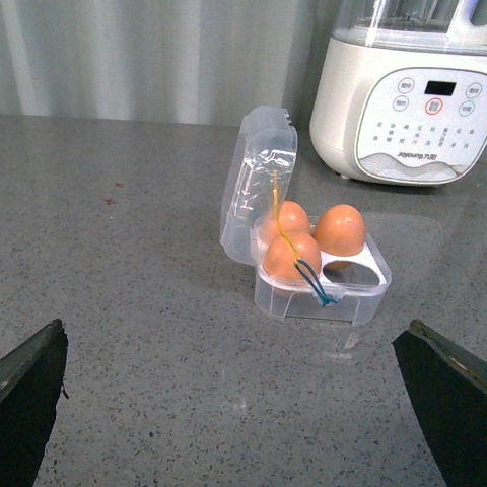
Query: what sideways move puts the gripper in line with the egg located at (x=280, y=258) in m? No need to be exact.
Result: That's 0.05 m right.
Query: Please tell me the depth of the box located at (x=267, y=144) as seen from the camera. Use m. No need to be exact.
Result: Somewhere near 0.25 m.
Query: On which side, left or right, of the fingers is the box?
Result: That's right.
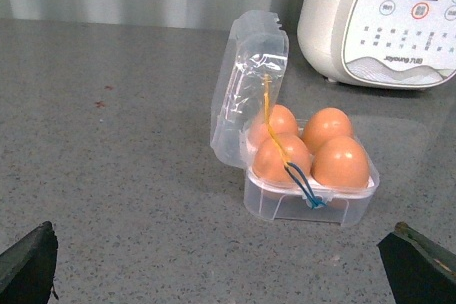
Query: what sideways move puts the gripper in line with the egg located at (x=340, y=162) in m? No need to be exact.
Result: That's 0.11 m right.
Query: Please tell me the depth of the egg located at (x=340, y=162) as seen from the camera. Use m. No need to be exact.
Result: Somewhere near 0.29 m.
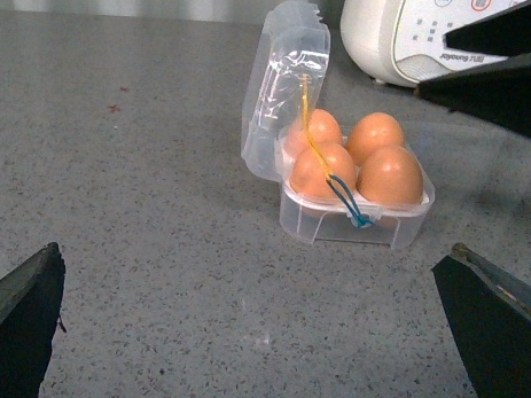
Query: what sideways move puts the gripper in line with the egg located at (x=389, y=177) in m? No need to be exact.
Result: That's 0.11 m right.
Query: Please tell me the depth of the egg located at (x=389, y=177) as seen from the camera. Use m. No need to be exact.
Result: Somewhere near 0.29 m.
